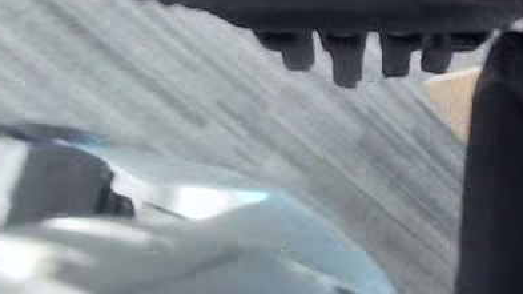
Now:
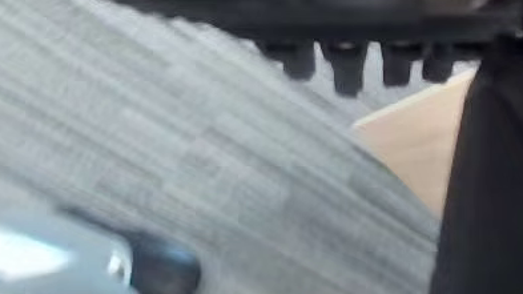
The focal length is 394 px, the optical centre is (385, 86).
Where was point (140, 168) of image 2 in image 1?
[247, 94]
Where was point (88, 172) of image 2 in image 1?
[206, 91]
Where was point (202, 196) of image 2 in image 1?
[295, 125]
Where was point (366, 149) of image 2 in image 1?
[428, 105]
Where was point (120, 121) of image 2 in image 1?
[232, 51]
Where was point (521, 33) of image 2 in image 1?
on the gripper
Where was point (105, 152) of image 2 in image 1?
[220, 76]
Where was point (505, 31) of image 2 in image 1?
on the gripper
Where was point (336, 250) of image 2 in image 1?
[397, 188]
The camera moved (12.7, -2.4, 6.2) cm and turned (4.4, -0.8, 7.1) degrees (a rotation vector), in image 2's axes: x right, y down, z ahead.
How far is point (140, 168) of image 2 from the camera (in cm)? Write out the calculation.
Match in image 1: (247, 94)
Lens distortion: small
Without the rotation = (247, 94) rotated by (-4.4, 0.8, -7.1) degrees = (256, 141)
Parallax in x = 256 - 140 = 116 px
Pixels from centre = 256 - 385 = -129 px
Depth = (focal length · move right - pixels from centre · move ahead) / parallax = (394 · 12.7 - (-129) · 6.2) / 116 = (5003.8 - (-799.8)) / 116 = 5803.6 / 116 = 50.0 cm
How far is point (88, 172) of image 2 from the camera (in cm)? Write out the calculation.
Match in image 1: (206, 91)
Lens distortion: small
Without the rotation = (206, 91) rotated by (-4.4, 0.8, -7.1) degrees = (215, 143)
Parallax in x = 215 - 88 = 127 px
Pixels from centre = 215 - 385 = -170 px
Depth = (focal length · move right - pixels from centre · move ahead) / parallax = (394 · 12.7 - (-170) · 6.2) / 127 = (5003.8 - (-1054)) / 127 = 6057.8 / 127 = 47.7 cm
